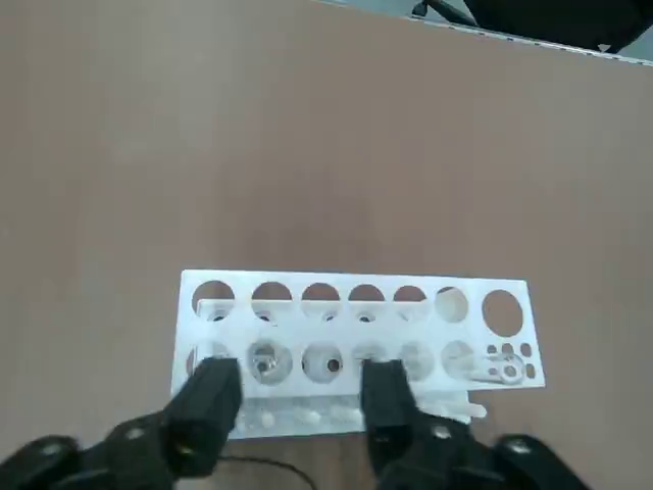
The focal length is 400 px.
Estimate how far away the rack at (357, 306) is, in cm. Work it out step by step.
Physical size ≈ 22.0 cm
Edges: (173, 353), (540, 363)
Size in pixels = sqrt((540 - 173)^2 + (363 - 353)^2) = 367 px
Distance from the camera = focal length * physical size / size in pixels = 400 * 22.0 / 367 = 24.0 cm
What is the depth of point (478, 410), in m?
0.251
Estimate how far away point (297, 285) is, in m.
0.228
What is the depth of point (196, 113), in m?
0.354
